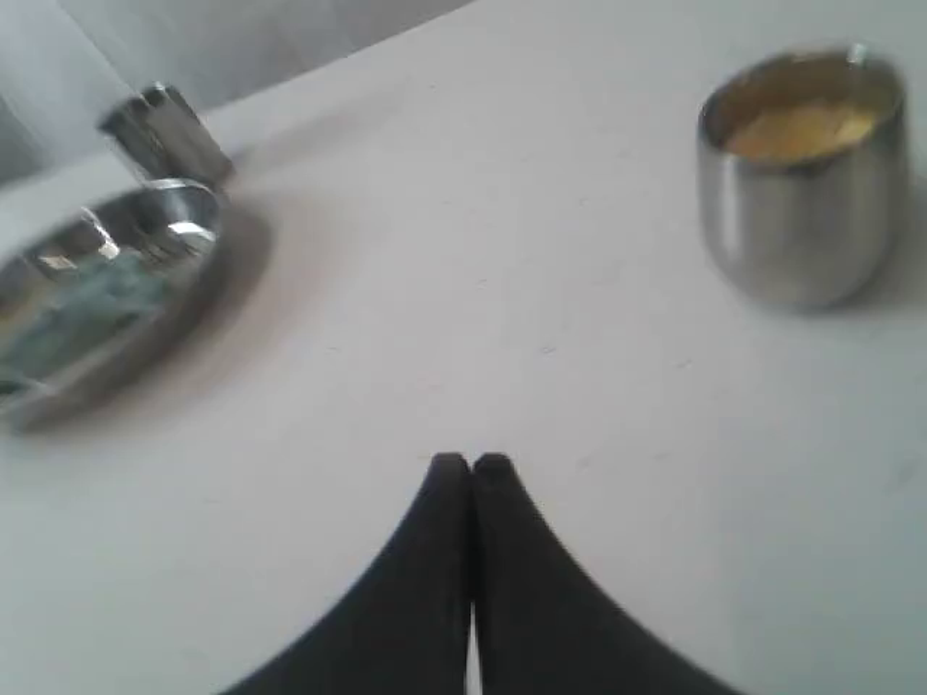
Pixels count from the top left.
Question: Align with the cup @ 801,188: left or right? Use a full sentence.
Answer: With the gripper as reference, the cup @ 801,188 sits to the right.

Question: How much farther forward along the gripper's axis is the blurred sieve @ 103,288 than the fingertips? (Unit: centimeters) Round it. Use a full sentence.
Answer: Looking down the gripper's axis, the fingertips are behind the blurred sieve @ 103,288 by 36 centimeters.

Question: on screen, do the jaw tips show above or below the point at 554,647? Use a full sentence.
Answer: In the frame, the jaw tips are above the point at 554,647.

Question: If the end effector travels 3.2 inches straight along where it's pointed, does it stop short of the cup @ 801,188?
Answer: yes

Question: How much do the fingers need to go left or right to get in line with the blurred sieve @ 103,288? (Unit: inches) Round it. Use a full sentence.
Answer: Relative to the jaws, the side-to-side position of the blurred sieve @ 103,288 is 10 inches to the left.

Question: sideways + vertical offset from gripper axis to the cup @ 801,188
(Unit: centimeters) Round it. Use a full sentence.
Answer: It's 11 centimeters to the right and 3 centimeters up in the gripper's frame.

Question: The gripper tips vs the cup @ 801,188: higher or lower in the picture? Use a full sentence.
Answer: The gripper tips are lower in the picture.

